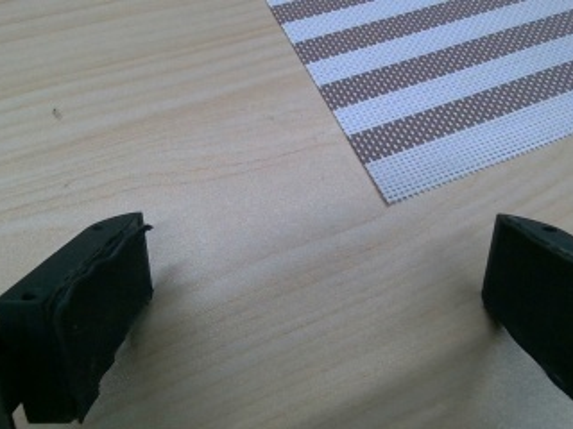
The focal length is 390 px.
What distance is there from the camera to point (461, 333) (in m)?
0.096

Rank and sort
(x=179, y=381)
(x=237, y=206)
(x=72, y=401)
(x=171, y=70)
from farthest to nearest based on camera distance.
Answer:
(x=171, y=70) > (x=237, y=206) > (x=179, y=381) > (x=72, y=401)

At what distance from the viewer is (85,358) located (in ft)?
0.208

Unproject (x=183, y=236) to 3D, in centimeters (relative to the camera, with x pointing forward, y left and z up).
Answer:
(10.6, 2.8, -0.6)

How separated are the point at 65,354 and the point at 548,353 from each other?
80 millimetres

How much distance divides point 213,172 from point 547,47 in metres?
0.130

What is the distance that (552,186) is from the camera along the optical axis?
0.378 feet

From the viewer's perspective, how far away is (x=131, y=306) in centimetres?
8.0

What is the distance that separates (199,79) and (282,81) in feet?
0.093

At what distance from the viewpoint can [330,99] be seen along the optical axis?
128 mm

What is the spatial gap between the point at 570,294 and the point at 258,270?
2.61 inches

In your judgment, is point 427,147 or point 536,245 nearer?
point 536,245

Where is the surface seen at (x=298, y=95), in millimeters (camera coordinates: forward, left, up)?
(129, -4, 40)

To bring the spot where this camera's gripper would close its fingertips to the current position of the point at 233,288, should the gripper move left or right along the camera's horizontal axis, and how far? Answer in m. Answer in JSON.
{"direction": "left", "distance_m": 0.023}

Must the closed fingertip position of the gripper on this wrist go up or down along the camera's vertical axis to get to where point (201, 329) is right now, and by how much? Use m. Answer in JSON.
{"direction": "down", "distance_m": 0.022}

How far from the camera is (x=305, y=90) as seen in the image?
0.131 metres

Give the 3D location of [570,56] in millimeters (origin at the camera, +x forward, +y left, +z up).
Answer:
(140, -103, 57)

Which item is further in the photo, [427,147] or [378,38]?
[378,38]

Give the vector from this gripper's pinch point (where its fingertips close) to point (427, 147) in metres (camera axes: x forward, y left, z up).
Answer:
(0.008, -0.034, 0.027)

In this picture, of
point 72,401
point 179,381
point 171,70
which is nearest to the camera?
point 72,401

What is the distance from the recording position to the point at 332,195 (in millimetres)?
113

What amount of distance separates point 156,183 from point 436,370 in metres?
0.090

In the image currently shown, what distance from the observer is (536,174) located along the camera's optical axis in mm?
117

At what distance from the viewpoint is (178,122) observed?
124 millimetres

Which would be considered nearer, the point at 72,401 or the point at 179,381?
the point at 72,401

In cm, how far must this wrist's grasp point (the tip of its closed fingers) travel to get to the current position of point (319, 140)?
3.1

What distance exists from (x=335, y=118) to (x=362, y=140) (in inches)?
0.46
